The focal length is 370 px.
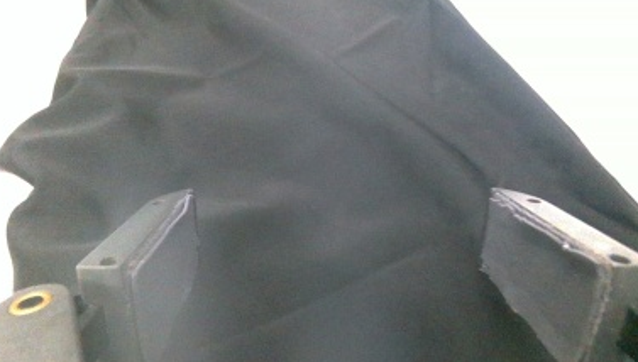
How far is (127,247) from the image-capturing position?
0.068m

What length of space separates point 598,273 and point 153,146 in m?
0.164

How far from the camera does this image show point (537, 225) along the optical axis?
0.262ft

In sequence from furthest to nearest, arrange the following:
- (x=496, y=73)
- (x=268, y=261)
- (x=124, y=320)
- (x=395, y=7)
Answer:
1. (x=395, y=7)
2. (x=496, y=73)
3. (x=268, y=261)
4. (x=124, y=320)

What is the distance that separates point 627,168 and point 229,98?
0.163 metres

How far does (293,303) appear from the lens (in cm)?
12.5

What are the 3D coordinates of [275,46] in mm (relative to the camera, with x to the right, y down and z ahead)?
(-22, -68, 185)

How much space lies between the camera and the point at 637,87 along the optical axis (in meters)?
0.154

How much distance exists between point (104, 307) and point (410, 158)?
0.118 metres

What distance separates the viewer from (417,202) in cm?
14.1

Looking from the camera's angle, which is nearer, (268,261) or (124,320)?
(124,320)

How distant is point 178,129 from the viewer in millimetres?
167

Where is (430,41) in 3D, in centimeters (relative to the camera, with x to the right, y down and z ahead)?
(5.3, -6.7, 17.8)

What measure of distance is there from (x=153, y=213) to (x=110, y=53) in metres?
0.161

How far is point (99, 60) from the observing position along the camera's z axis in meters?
0.198

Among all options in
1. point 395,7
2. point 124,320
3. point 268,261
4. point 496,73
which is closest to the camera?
point 124,320

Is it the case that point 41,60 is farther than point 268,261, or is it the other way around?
point 41,60

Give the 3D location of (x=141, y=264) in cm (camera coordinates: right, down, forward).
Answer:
(-3.3, 1.5, 6.6)

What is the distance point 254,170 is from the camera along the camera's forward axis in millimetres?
157

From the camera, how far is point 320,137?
6.36 inches

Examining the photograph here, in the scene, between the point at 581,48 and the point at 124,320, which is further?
the point at 581,48

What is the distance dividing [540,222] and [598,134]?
0.311 feet

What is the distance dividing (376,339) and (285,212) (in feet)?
0.181
